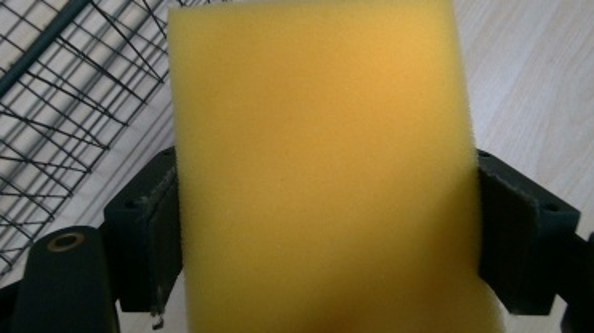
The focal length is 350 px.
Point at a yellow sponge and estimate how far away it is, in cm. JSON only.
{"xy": [325, 160], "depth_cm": 8.0}
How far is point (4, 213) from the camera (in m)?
0.157
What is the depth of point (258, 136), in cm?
8.0
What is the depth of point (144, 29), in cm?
17.5
